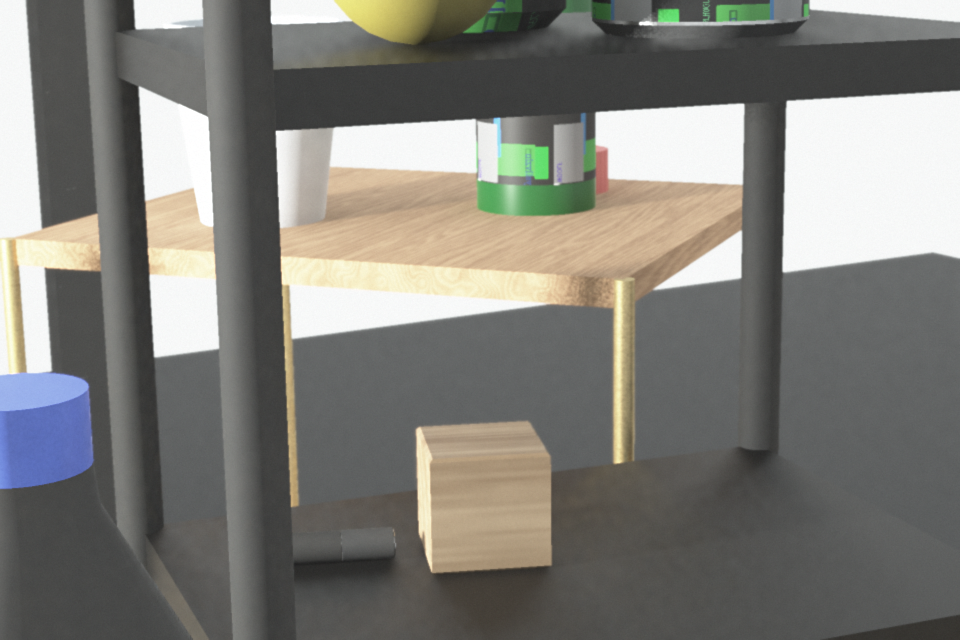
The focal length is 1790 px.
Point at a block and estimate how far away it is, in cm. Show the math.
Location: (484, 497)
Edges: (481, 424), (489, 570)
Apparent size = sqrt((489 - 481)^2 + (570 - 424)^2) = 146 px
Actual size: about 5.2 cm
Depth = focal length * actual size / apparent size = 1790 * 5.2 / 146 = 63.8 cm
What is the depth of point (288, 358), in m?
1.086
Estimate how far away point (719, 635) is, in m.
0.538
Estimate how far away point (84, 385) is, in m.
0.369
